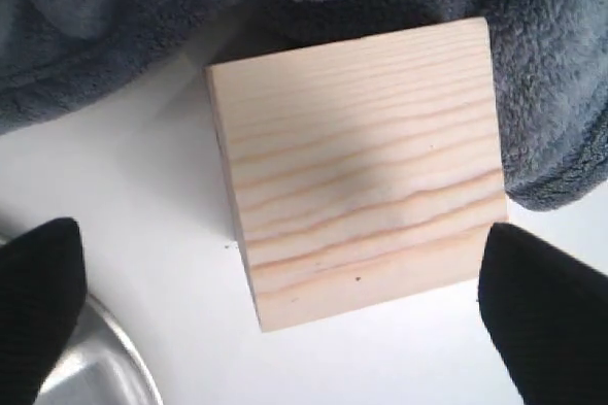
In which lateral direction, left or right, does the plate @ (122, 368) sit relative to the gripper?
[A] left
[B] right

A

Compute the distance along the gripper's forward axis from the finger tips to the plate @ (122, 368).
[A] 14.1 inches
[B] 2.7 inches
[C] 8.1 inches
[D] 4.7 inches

B

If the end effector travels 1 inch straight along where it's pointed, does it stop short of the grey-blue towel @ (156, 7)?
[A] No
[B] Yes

B

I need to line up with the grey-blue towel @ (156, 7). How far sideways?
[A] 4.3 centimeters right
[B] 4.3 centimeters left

B

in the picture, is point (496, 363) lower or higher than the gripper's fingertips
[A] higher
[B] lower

B

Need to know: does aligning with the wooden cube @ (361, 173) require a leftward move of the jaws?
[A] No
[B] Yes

A

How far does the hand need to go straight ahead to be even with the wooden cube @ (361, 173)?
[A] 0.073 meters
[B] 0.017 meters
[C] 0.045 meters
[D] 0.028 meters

D

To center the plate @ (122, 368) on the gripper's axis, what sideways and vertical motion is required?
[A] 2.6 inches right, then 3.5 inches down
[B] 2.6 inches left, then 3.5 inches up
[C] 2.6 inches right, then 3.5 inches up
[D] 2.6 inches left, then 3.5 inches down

D

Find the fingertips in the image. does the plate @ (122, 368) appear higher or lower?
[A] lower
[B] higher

A

